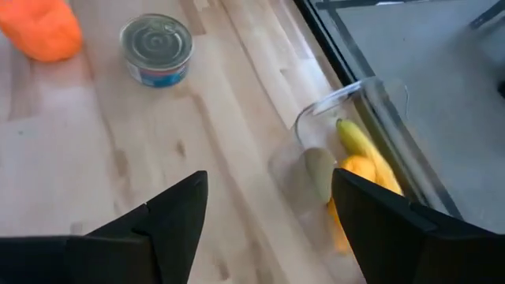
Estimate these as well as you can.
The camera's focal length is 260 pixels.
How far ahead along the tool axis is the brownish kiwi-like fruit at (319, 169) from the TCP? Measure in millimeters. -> The brownish kiwi-like fruit at (319, 169): 164 mm.
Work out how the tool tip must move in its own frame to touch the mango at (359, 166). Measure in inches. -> In the end effector's own frame, reaching the mango at (359, 166) takes a move of 4.7 in right, 3.3 in down and 7.3 in forward.
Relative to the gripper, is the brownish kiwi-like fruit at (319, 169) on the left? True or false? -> False
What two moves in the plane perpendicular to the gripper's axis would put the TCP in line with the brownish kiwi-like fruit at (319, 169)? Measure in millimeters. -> Move the gripper 67 mm right and 78 mm down.
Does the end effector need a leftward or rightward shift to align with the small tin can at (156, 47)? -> That's left.
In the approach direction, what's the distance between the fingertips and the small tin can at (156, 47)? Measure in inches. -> Still 9.0 in.
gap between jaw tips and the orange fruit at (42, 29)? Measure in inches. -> It's 12.3 in.
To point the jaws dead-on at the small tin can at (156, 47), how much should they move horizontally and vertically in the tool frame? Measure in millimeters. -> To center the small tin can at (156, 47) on the tool axis, the gripper moves 124 mm left and 51 mm up.
